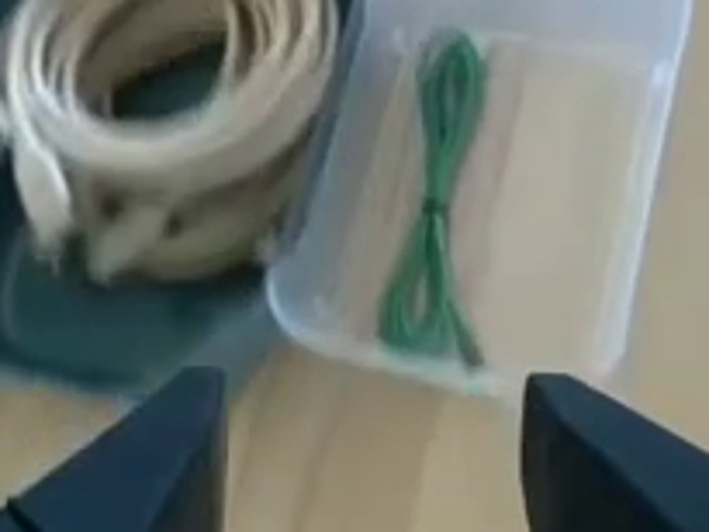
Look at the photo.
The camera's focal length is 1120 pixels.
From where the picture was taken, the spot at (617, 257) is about 517 millimeters away.
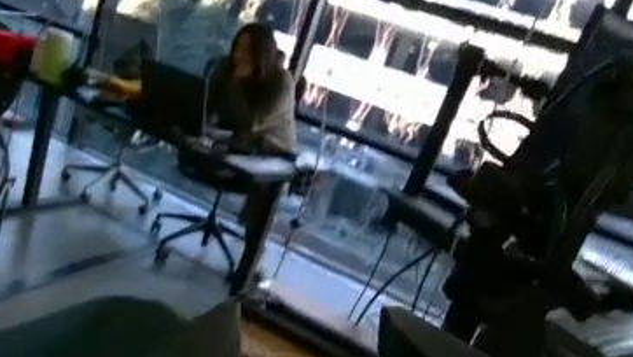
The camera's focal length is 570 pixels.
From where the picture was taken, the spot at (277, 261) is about 3315 millimeters away.
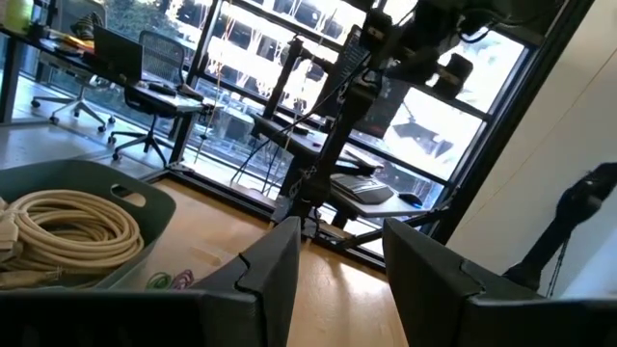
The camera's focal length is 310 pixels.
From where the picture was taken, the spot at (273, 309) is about 67 millimeters away.
